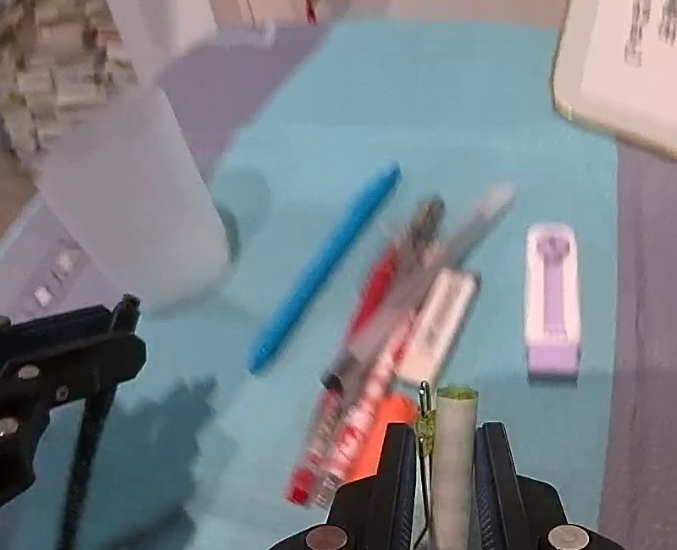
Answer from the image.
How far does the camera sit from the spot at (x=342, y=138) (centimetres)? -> about 33.3 centimetres
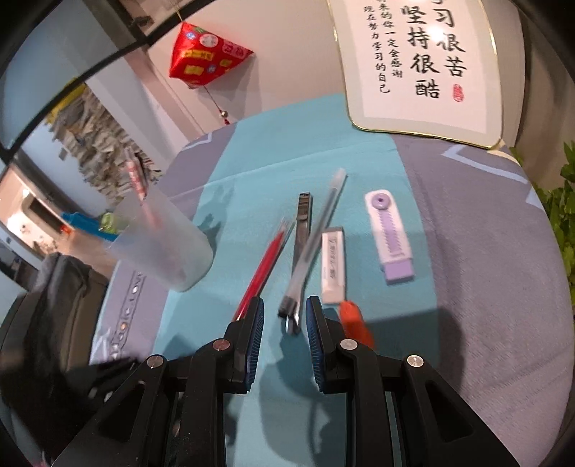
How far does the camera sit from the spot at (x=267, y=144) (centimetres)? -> about 29.3 centimetres
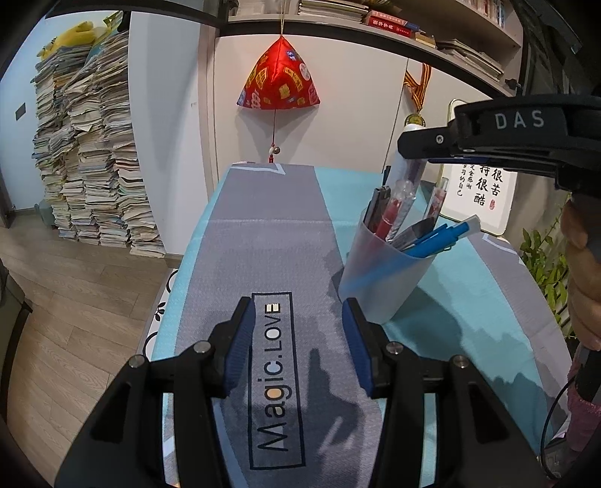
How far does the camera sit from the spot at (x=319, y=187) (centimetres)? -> about 39.0 centimetres
